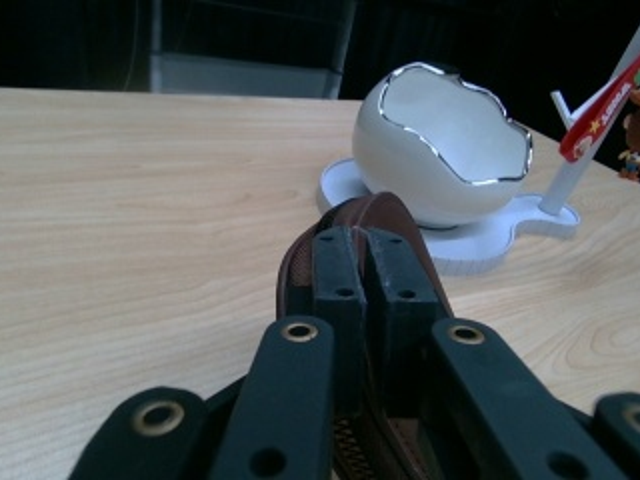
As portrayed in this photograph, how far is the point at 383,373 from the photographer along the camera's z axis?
0.081m

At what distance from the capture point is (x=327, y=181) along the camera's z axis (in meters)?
0.370

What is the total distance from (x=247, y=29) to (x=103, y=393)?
173.8 cm

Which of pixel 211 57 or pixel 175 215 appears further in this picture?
pixel 211 57

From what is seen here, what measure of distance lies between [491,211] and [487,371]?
280 millimetres

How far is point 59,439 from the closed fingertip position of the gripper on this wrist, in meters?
0.144

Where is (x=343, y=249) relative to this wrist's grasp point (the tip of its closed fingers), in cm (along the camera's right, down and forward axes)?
(-0.3, -0.4, -1.4)

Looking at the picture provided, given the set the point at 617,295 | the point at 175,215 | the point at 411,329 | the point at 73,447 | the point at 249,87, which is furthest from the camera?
the point at 249,87

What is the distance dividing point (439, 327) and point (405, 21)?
7.269 feet

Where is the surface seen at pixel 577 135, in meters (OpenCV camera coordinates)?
(0.203, -0.083, 0.343)

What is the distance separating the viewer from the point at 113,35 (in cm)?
155.1

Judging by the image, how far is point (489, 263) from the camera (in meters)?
0.327

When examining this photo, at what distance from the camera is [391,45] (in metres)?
2.061

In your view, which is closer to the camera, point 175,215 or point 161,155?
point 175,215

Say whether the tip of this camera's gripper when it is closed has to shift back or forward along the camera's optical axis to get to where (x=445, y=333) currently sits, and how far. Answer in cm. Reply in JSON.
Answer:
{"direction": "back", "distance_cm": 4.0}

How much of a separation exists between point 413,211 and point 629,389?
6.71 inches

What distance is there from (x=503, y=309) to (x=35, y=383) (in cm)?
27.4

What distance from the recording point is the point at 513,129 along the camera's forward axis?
0.350m

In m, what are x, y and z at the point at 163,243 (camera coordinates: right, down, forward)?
(-0.102, 0.002, 0.278)

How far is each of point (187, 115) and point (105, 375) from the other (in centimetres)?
33.5

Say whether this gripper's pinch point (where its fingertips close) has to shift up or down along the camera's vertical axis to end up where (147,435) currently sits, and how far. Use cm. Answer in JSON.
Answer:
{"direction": "down", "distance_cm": 1.8}

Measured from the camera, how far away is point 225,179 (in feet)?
1.196

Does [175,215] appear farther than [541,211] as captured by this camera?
No

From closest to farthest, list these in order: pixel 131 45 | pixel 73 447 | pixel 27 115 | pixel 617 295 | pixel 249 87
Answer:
1. pixel 73 447
2. pixel 617 295
3. pixel 27 115
4. pixel 131 45
5. pixel 249 87

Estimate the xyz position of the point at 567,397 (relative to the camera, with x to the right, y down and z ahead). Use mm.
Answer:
(138, 88, 242)

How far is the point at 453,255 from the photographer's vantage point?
31.5 cm

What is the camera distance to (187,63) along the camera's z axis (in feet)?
5.358
